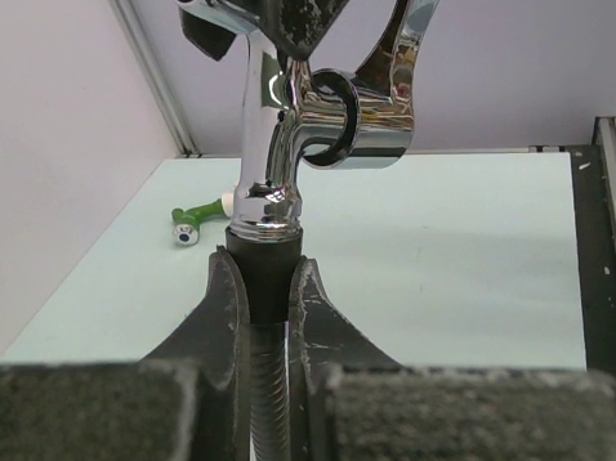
From where the picture was taken, the point at (552, 410) is about 4 cm away.
From where the picture was taken, the point at (588, 121) is about 75 cm away.
From where the picture was taken, the point at (179, 4) is about 12 cm away.
From where the picture was taken, the point at (509, 17) is about 68 cm away.
From where the picture was taken, the point at (420, 318) is about 56 cm away.
From where the picture was taken, the point at (114, 54) is about 84 cm away.
